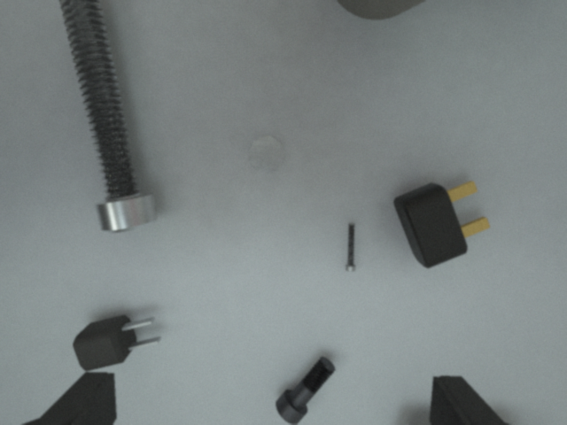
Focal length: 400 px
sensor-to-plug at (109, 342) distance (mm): 224
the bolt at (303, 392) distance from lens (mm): 243
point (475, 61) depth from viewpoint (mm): 224
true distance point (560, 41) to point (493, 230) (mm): 110
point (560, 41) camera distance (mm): 222
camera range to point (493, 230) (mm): 240
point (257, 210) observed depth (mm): 238
